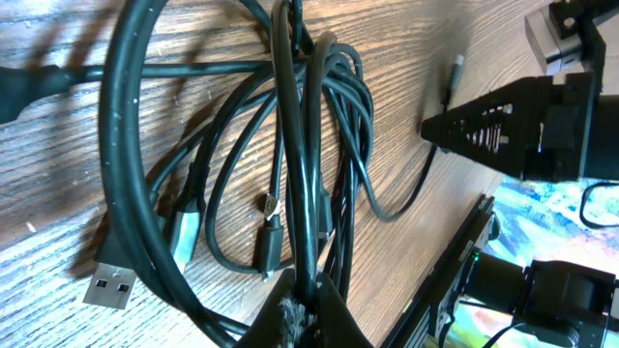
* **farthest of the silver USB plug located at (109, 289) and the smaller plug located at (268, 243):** smaller plug
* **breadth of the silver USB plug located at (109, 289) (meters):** 0.012
